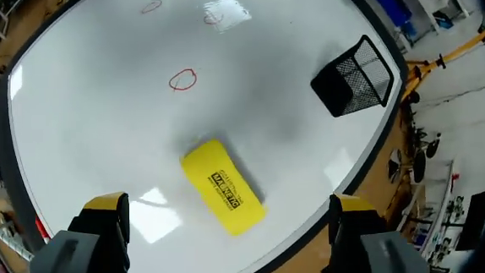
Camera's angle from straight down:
15 degrees
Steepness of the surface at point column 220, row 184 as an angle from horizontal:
1 degree
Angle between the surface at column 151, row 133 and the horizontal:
0 degrees
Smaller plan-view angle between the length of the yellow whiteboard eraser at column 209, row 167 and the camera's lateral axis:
56 degrees
